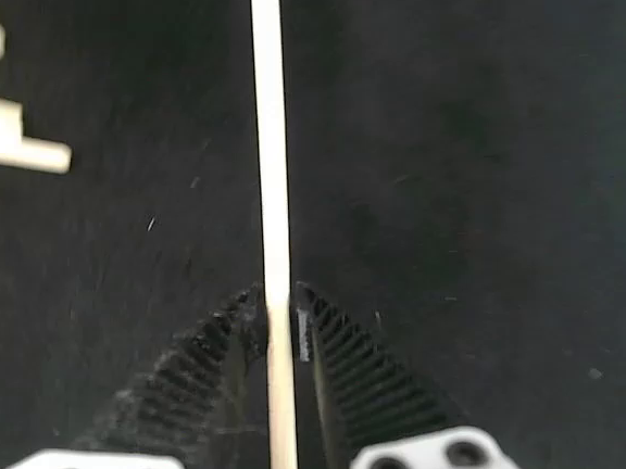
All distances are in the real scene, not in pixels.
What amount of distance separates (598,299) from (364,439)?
19.4 cm

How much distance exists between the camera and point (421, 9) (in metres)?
0.20

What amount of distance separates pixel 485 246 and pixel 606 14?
121 mm

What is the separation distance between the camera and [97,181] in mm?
166

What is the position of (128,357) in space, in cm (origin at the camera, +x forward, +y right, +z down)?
(17.3, -6.4, 4.3)

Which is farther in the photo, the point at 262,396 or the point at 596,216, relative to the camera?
the point at 596,216

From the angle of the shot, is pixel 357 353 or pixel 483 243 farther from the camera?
pixel 483 243

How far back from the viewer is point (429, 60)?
0.654 ft

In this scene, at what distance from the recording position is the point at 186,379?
97 millimetres

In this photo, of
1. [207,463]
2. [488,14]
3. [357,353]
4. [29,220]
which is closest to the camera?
[207,463]

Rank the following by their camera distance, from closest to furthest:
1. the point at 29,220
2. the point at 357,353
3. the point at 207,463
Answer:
the point at 207,463, the point at 357,353, the point at 29,220

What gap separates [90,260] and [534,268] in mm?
182

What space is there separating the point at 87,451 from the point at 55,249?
10.2cm

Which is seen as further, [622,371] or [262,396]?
[622,371]

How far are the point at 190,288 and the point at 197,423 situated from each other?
94 mm

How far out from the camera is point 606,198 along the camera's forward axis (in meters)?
0.23

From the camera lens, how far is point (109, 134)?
0.17 m

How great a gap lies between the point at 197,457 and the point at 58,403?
0.363 ft

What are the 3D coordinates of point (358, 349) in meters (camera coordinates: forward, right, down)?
(0.107, 0.010, 0.025)

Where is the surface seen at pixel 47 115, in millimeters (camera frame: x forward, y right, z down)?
(160, -86, -39)

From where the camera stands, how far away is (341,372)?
0.10m

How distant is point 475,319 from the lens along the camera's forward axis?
21.5cm

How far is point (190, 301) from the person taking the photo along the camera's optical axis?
17.8 cm
